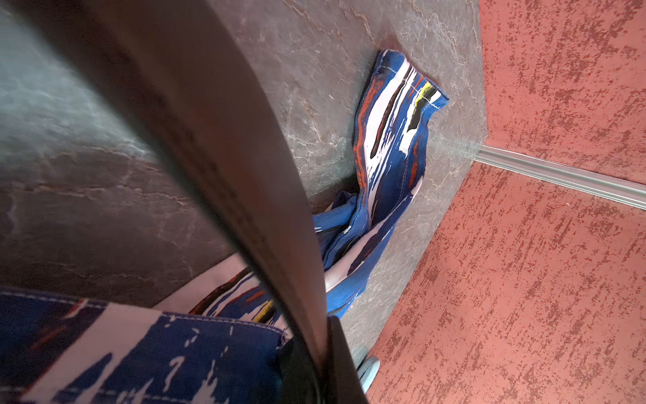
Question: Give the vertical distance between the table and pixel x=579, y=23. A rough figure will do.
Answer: roughly 10 cm

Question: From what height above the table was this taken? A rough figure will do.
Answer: roughly 14 cm

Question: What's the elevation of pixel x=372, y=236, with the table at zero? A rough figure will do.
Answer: roughly 3 cm

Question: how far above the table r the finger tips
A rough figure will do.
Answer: roughly 10 cm

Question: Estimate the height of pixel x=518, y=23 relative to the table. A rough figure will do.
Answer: roughly 4 cm

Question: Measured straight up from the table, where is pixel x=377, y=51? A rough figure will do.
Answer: roughly 0 cm

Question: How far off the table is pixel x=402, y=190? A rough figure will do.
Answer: roughly 2 cm

